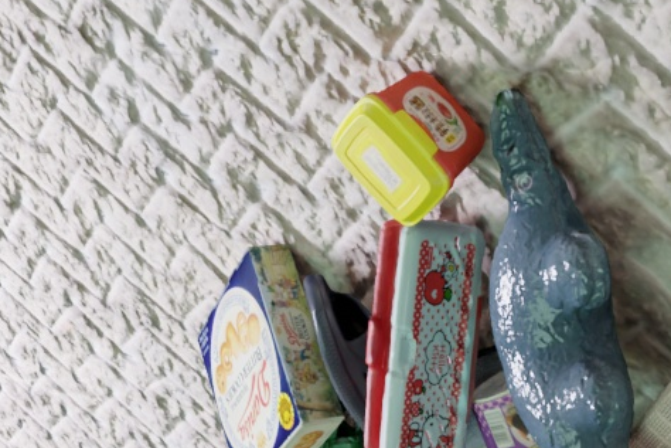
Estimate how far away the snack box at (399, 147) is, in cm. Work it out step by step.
Opposite edges: (364, 189), (456, 98)
Physical size ≈ 9.6 cm
Apparent size = √((456 - 364)² + (189 - 98)²) = 129 px
Focal length ≈ 1300 px
Distance from the camera = focal length × physical size / apparent size = 1300 × 9.6 / 129 = 96.7 cm
